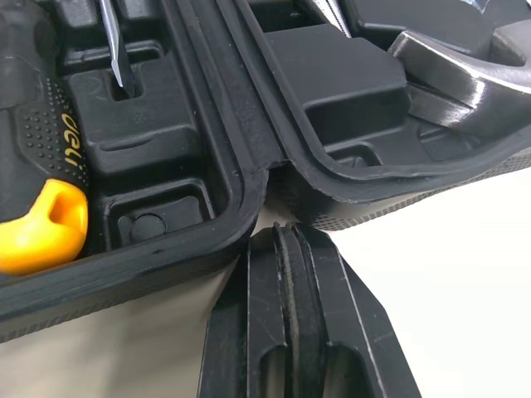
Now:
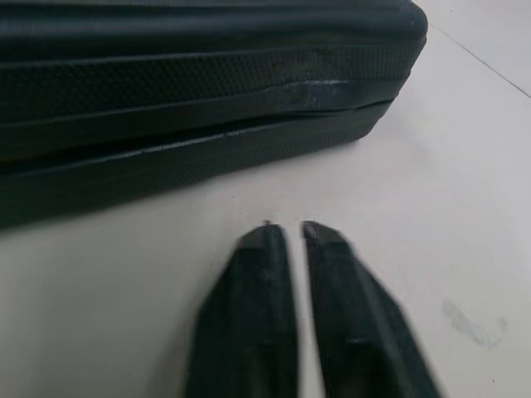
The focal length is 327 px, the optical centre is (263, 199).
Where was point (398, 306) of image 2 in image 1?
on the gripper
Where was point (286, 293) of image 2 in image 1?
on the gripper
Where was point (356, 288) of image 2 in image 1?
on the gripper
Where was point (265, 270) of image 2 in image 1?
on the gripper
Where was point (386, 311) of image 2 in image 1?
on the gripper
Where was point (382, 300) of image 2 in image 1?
on the gripper
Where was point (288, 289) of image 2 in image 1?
on the gripper
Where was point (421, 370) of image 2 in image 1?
on the gripper
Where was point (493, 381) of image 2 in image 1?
out of view
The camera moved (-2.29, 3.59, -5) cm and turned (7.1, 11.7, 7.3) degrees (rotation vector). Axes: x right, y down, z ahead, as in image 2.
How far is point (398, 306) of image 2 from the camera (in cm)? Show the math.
Match in image 1: it moves with the camera, so can't triangulate
Depth: about 6.5 cm
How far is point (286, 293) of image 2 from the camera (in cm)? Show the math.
Match in image 1: it moves with the camera, so can't triangulate
Depth: about 6.7 cm
